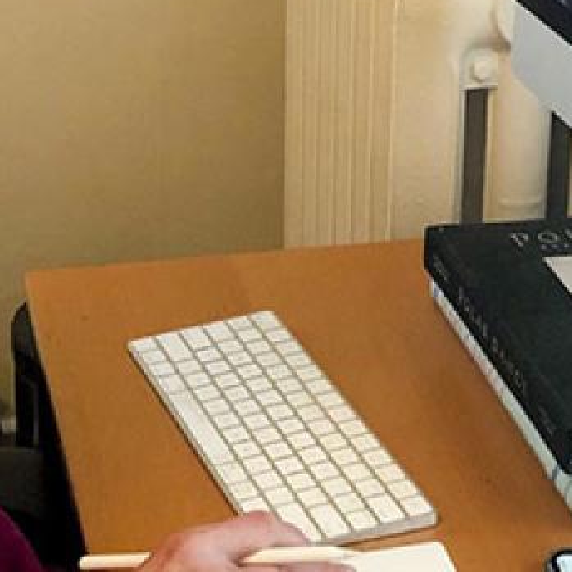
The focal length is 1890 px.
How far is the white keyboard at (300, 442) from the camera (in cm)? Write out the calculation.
Edge pixels: (128, 344), (436, 522)
Real size ≈ 22.5 cm
Size in pixels = √((436 − 128)² + (522 − 344)²) = 356 px
Distance from the camera = focal length × real size / size in pixels = 1890 × 22.5 / 356 = 119.5 cm
